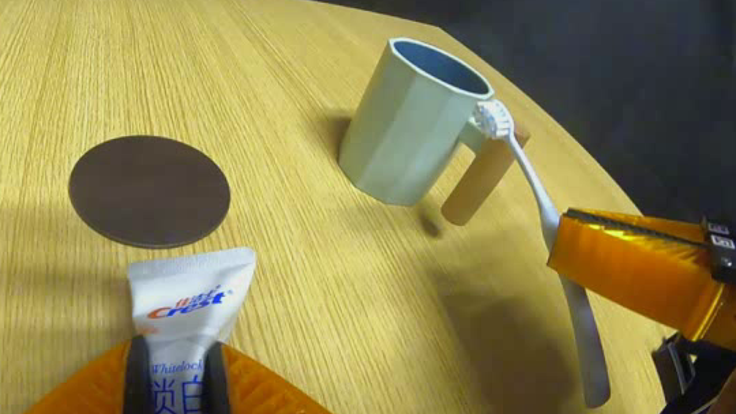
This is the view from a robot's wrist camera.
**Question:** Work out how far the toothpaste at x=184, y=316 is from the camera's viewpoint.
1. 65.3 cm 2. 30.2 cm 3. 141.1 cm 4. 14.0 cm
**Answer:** 4. 14.0 cm

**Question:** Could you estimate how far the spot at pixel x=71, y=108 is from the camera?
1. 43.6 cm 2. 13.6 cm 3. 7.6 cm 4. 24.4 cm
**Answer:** 4. 24.4 cm

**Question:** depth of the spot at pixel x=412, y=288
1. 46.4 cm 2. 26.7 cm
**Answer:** 2. 26.7 cm

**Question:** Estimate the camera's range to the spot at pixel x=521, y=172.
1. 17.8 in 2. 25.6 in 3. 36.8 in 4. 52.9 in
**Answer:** 1. 17.8 in

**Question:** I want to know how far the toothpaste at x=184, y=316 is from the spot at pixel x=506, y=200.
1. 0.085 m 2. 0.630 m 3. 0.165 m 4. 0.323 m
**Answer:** 4. 0.323 m

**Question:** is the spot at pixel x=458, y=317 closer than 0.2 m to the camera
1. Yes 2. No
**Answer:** 2. No

